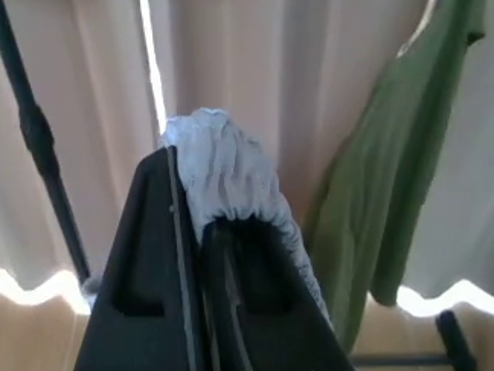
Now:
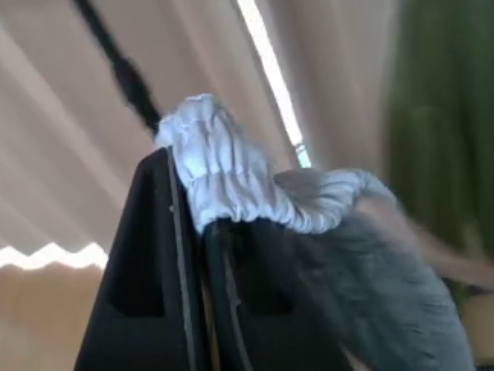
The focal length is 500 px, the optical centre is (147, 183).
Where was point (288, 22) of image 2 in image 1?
[189, 100]
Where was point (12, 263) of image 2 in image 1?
out of view
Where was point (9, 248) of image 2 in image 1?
out of view
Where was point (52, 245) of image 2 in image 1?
out of view
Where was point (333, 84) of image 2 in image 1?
hidden
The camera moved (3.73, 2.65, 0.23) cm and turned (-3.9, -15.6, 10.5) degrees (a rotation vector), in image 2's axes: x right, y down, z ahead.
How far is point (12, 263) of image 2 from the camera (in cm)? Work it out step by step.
Match in image 1: out of view, so can't triangulate
Estimated depth ≈ 174.8 cm
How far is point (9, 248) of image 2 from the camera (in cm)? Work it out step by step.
Match in image 1: out of view, so can't triangulate
Estimated depth ≈ 163.8 cm
